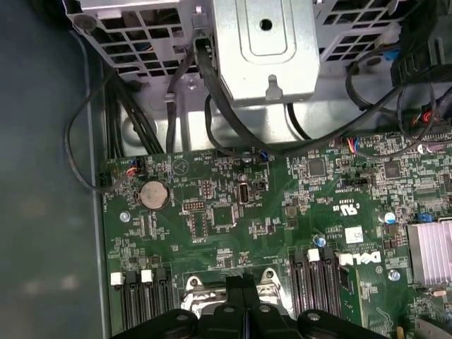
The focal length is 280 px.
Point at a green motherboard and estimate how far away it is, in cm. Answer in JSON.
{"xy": [207, 215], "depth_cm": 20.8}
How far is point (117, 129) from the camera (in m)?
0.23
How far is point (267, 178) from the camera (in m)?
0.21
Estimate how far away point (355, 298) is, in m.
0.18
